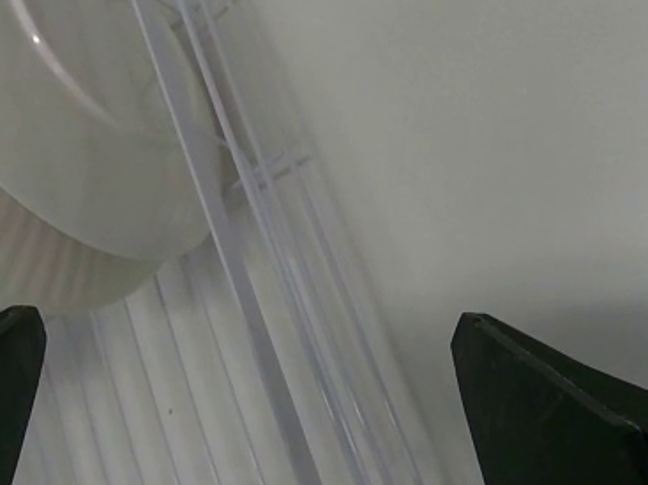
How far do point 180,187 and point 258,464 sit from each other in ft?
0.52

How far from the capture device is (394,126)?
33.3 centimetres

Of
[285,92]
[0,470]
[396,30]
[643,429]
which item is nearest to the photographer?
[643,429]

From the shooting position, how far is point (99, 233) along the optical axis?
26.1cm

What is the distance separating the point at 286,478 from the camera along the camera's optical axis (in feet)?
1.18

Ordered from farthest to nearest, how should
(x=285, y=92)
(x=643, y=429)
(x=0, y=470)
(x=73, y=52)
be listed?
(x=285, y=92)
(x=73, y=52)
(x=0, y=470)
(x=643, y=429)

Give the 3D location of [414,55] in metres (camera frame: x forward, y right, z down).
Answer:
(0.329, 0.041, -0.088)

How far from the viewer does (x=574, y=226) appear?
28.6cm

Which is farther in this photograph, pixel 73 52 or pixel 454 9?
pixel 454 9

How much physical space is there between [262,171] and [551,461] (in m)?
0.29

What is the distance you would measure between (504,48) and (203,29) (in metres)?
0.18

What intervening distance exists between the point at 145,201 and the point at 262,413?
145 mm

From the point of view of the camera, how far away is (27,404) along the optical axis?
138mm

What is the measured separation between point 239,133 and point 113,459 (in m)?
0.23

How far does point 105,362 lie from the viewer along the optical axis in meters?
0.45

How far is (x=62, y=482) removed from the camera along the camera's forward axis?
469 mm

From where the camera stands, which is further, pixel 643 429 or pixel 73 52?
pixel 73 52

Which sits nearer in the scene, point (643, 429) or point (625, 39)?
point (643, 429)

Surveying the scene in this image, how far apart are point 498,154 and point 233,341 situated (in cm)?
17.4

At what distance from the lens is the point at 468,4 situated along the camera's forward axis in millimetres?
315

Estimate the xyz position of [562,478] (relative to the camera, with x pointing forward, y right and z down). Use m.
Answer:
(0.102, 0.034, 0.034)

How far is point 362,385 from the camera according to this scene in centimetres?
33.8

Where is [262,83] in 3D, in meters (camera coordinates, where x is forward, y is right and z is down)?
(0.380, -0.035, -0.088)
